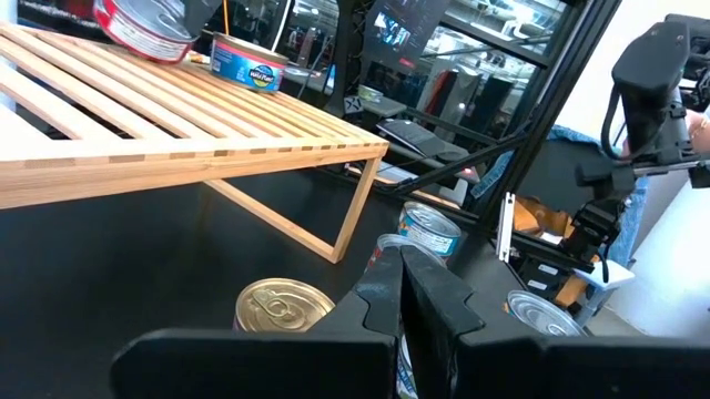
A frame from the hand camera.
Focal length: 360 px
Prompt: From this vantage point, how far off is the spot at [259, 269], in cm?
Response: Approximately 38.6 centimeters

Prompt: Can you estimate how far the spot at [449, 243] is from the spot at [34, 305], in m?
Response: Approximately 0.428 meters

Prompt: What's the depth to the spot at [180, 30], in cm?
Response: Approximately 30.5 centimeters

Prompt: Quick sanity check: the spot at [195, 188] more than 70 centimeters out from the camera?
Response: No

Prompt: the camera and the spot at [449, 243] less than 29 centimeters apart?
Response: No

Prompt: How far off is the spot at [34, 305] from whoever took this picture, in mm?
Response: Approximately 253 millimeters

